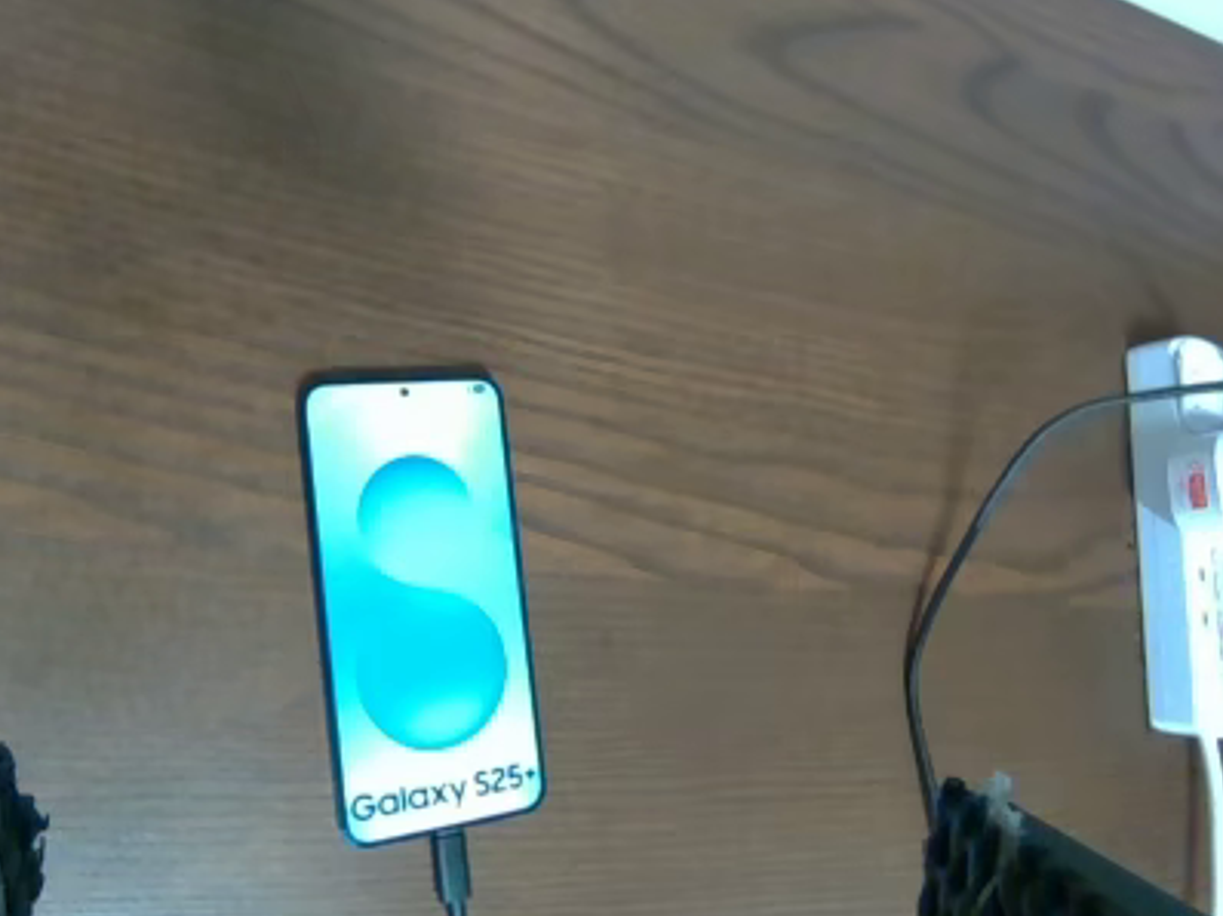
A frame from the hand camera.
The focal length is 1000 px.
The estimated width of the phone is 7.2 centimetres.
